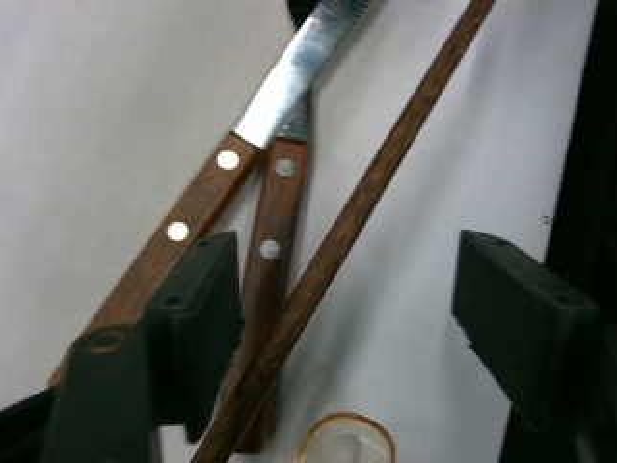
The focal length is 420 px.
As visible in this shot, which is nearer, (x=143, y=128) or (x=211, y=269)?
(x=211, y=269)

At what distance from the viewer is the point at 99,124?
0.480ft

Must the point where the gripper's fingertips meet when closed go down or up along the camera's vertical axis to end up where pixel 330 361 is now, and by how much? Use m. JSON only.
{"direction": "down", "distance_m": 0.034}

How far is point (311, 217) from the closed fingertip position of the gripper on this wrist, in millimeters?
32

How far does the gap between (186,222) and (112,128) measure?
48mm

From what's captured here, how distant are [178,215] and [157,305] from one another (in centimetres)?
6.7

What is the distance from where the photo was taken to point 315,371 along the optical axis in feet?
0.44

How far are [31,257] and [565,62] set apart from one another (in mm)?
197

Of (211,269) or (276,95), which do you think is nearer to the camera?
(211,269)

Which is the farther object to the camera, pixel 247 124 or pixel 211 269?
pixel 247 124

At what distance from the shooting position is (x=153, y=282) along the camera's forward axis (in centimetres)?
12.8

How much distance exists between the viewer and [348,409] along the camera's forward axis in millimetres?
131

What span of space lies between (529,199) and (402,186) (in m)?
0.04

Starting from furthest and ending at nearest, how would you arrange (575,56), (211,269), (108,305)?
(575,56), (108,305), (211,269)

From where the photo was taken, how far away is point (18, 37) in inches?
5.95

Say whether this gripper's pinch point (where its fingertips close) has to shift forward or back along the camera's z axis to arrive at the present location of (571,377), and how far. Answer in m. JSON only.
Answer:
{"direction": "back", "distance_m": 0.046}

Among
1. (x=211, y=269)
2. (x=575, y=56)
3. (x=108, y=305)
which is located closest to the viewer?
(x=211, y=269)

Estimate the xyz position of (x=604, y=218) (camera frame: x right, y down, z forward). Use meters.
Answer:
(0.147, -0.006, 0.204)

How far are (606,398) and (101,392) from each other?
0.07m

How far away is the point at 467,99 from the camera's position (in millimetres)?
146

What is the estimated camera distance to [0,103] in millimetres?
148

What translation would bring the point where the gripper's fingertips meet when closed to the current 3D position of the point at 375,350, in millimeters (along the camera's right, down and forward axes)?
(10, 31, 21)

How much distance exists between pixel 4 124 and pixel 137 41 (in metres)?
0.06

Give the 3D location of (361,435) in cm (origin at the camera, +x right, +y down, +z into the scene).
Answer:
(1.7, 6.4, 13.0)

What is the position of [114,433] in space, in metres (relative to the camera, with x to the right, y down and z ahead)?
(-0.022, 0.023, 0.048)

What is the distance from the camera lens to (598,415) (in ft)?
0.20

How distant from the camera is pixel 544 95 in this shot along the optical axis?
0.15 meters
